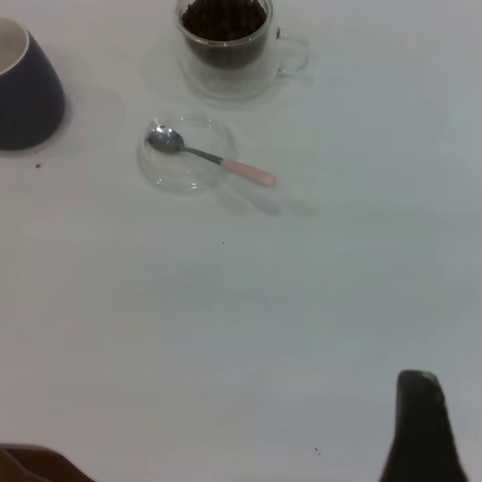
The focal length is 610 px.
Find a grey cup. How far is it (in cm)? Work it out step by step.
Pixel: (32, 95)
Endpoints: (32, 36), (32, 146)
Span in pixels = 146 - 36 = 110 px
Physical span ~ 9.4 cm
Depth = focal length * physical span / span in pixels = 610 * 9.4 / 110 = 52.1 cm
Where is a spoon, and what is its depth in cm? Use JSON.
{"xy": [164, 138], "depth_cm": 55.0}
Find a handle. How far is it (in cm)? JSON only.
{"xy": [299, 40], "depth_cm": 61.3}
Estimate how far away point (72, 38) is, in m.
0.600
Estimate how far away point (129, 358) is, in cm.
45.8
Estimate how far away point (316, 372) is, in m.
0.459
